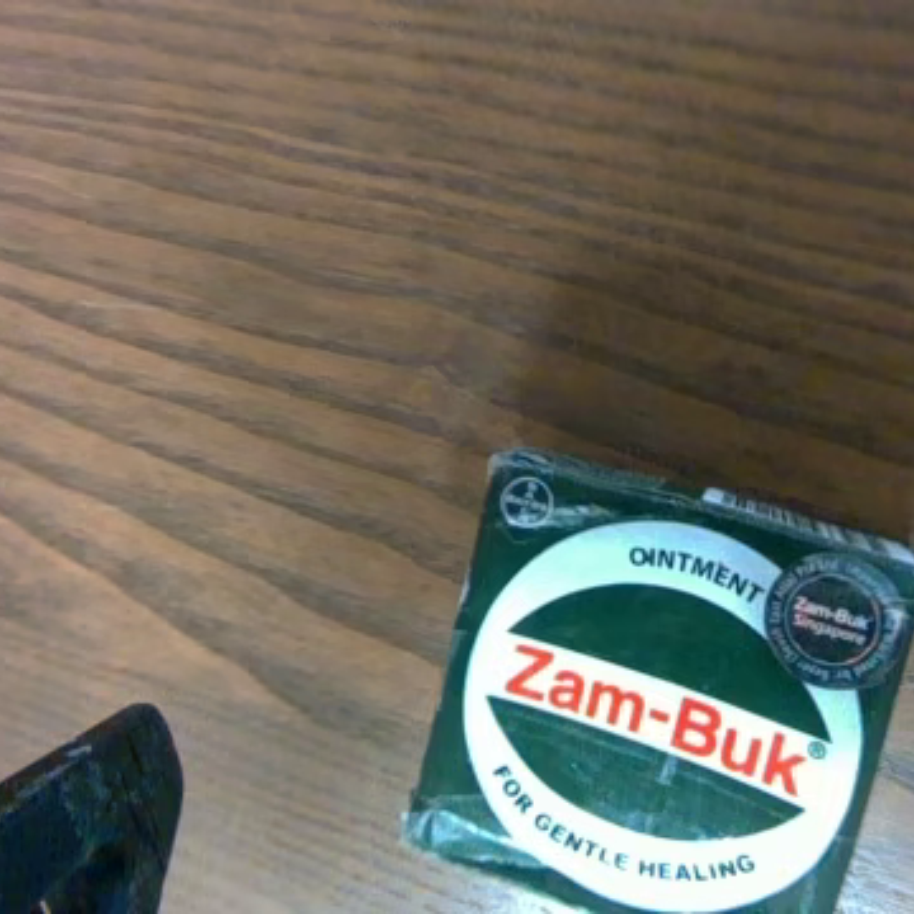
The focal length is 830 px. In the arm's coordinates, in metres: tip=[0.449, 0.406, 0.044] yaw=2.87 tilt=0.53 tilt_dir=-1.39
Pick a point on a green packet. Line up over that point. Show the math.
Green packet: pixel (689, 620)
Spot straight below the gripper: (607, 704)
Offset right in the image ~ 0.012 m
Offset up in the image ~ 0.013 m
Image right, in the arm's axes = (cos(yaw), sin(yaw)) = (cos(2.87), sin(2.87)) = (-0.963, 0.268)
Image up, in the arm's axes = (-sin(yaw), cos(yaw)) = (-0.268, -0.963)
Move = offset right * image right + offset up * image up = 0.012 * (-0.963, 0.268) + 0.013 * (-0.268, -0.963) = (-0.015, -0.009) m
Goal = tip + move = (0.449, 0.406) + (-0.015, -0.009) = (0.434, 0.397) m
Length of the move = sqrt((-0.015)**2 + (-0.009)**2) = 0.017 m
Lined up already (within 0.02 m)? 0.017 < 0.02, so yes
